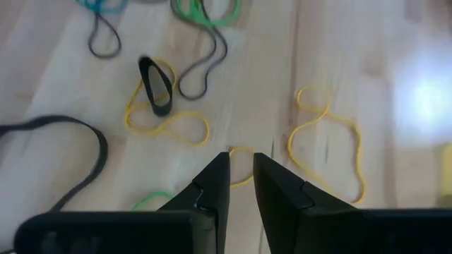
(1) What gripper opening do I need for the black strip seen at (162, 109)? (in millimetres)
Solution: Something like 22mm.
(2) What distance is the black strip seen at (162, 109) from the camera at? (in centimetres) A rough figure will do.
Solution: About 20cm.
